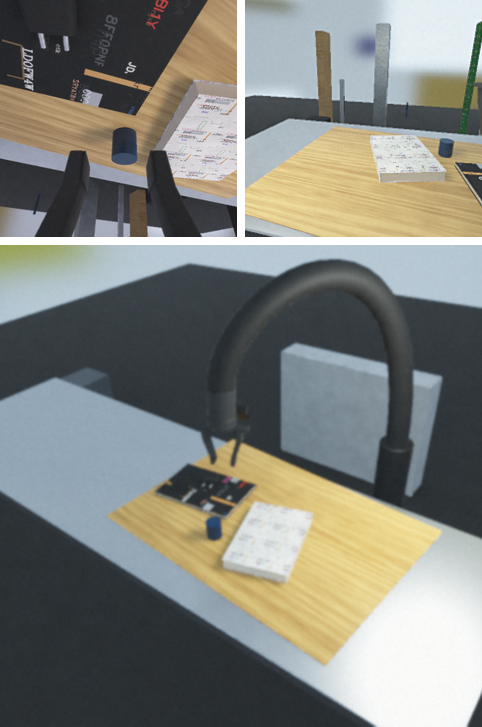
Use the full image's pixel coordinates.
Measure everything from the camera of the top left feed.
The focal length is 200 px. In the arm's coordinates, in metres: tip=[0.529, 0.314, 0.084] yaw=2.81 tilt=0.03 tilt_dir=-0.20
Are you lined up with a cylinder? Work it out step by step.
Cylinder: at (124, 146)
Going straight down, the gripper lands at: (121, 64)
Offset right in the picture ≈ 0.006 m
Offset up in the picture ≈ -0.113 m
Picture right, in the arm's axes = (cos(yaw), sin(yaw)) = (cos(2.81), sin(2.81)) = (-0.946, 0.326)
Picture up, in the arm's axes = (-sin(yaw), cos(yaw)) = (-0.326, -0.946)
Move = offset right × picture right + offset up × picture up = 0.006 × (-0.946, 0.326) + (-0.113) × (-0.326, -0.946) = (0.031, 0.109) m
New position = tip + move = (0.529, 0.314) + (0.031, 0.109) = (0.560, 0.423) m
Length of the move = √(0.031² + 0.109²) = 0.113 m
Lined up (within 0.02 m)? 0.113 ≥ 0.02, so no
